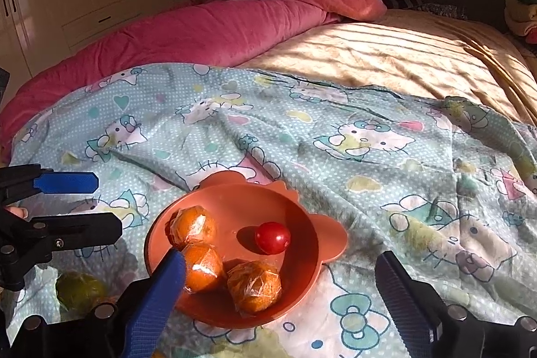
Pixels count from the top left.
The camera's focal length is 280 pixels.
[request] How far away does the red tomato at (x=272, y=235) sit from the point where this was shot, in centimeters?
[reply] About 22.7 cm.
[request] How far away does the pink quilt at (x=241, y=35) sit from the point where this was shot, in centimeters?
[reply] About 59.0 cm.
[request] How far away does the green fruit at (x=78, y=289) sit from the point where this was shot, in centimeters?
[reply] About 18.1 cm.
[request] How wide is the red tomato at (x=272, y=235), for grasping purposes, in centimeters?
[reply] About 3.0 cm.
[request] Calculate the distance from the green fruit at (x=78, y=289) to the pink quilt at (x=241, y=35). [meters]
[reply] Approximately 0.602 m.
